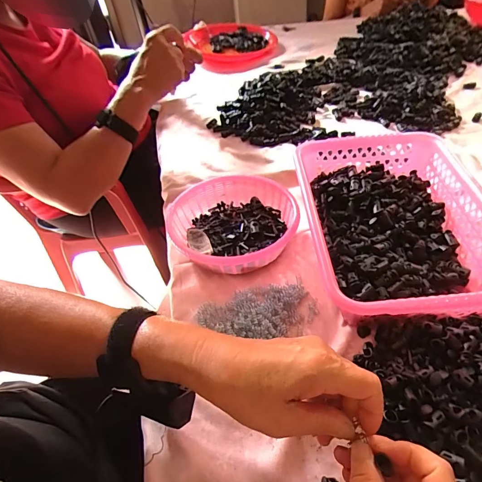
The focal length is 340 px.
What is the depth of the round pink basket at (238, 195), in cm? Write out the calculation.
Opposite edges: (165, 222), (299, 222)
Real span ≈ 18.2 cm
Span in the image = 299 − 165 = 134 px
Distance = focal length × real span ÷ span in the image = 340 × 18.2 ÷ 134 = 46.2 cm
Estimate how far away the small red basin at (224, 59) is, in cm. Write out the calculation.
Opposite edges: (185, 42), (277, 38)
Real span ≈ 25.1 cm
Span in the image = √((277 − 185)² + (42 − 38)²) = 92 px
Distance = focal length × real span ÷ span in the image = 340 × 25.1 ÷ 92 = 92.8 cm
